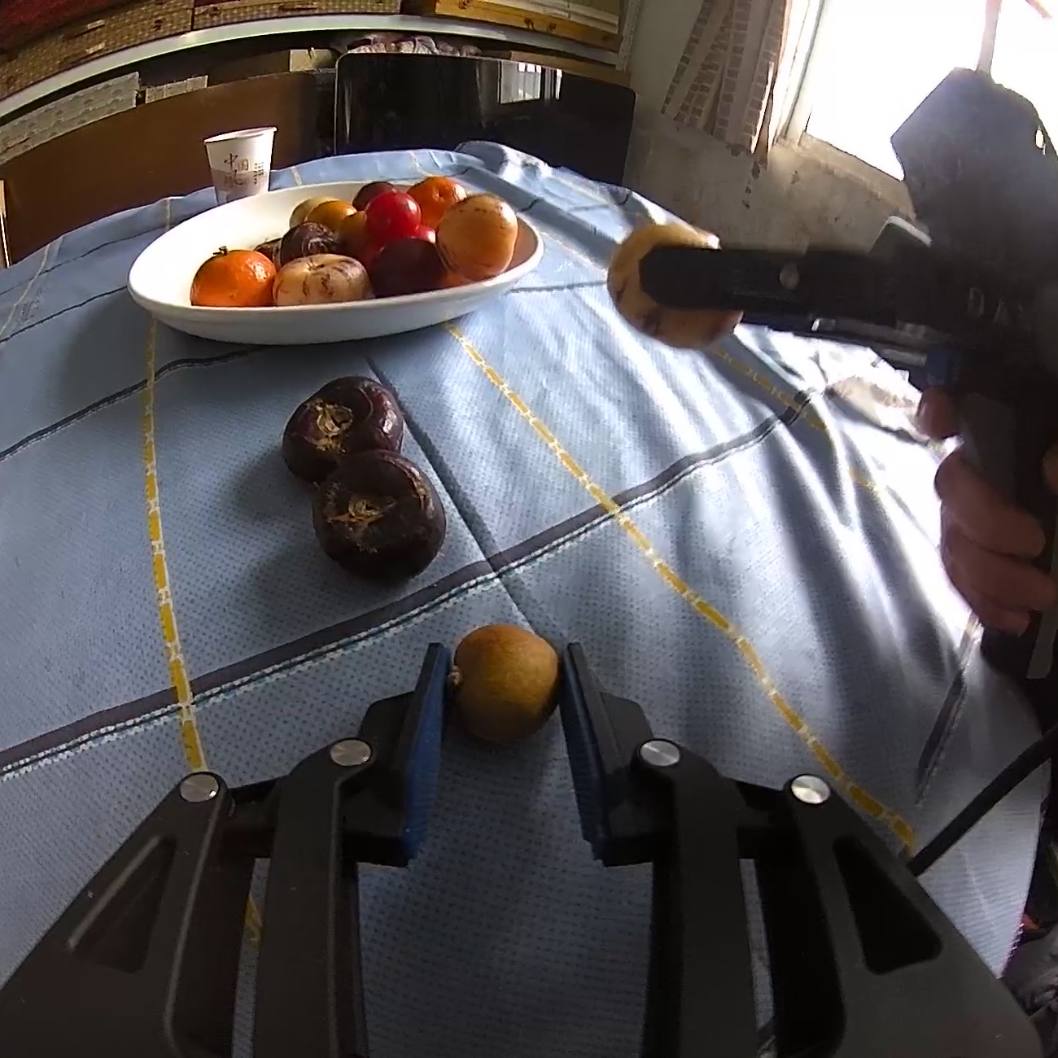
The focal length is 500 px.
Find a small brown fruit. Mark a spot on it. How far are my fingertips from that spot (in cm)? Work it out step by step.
Where the fingertips would meet: at (502, 666), depth ≈ 13.1 cm
Small brown fruit: at (507, 682), depth ≈ 11.2 cm
Forward = object depth - fingertip depth = 11.2 - 13.1 = -1.9 cm
Right of the fingertips ≈ 0.1 cm
Down from the fingertips ≈ -0.1 cm
Straight-line distance = √(forward² + right² + down²) = √((-1.9)² + 0.1² + (-0.1)²) = 1.9 cm
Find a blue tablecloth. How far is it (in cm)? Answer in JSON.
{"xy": [674, 424], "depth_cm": 22.7}
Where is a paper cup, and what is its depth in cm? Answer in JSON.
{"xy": [238, 165], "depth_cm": 32.6}
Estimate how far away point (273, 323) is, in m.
0.179
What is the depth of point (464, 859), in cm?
10.4
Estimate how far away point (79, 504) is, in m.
0.147
